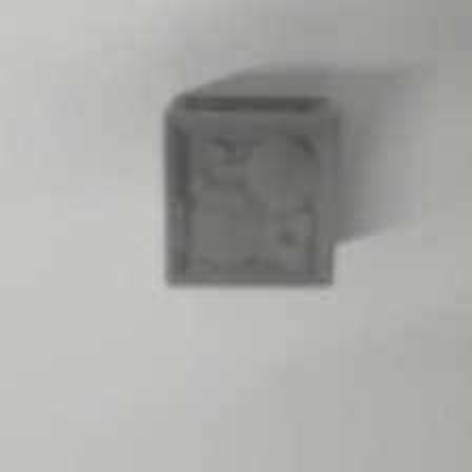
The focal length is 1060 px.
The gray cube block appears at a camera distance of 330 mm.
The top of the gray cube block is 54 mm above the tabletop.
